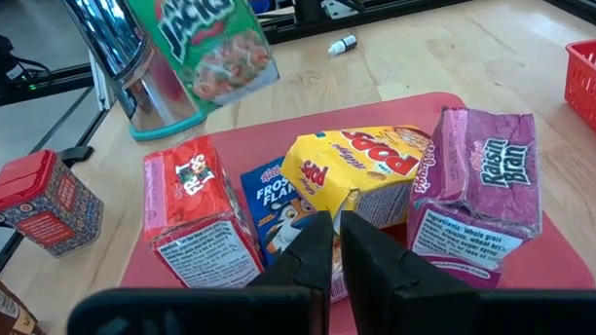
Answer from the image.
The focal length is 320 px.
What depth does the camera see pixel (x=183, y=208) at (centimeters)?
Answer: The camera is 14.9cm from pixel (x=183, y=208).
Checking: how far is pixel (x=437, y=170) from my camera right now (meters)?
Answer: It's 0.143m away.
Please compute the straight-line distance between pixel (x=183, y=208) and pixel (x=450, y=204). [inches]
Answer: Somewhere around 4.6in.
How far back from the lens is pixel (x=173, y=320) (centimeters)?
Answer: Looks like 3.6cm.
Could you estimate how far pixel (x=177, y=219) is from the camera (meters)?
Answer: About 0.146m.
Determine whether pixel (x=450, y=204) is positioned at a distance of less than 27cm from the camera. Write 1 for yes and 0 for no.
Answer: 1
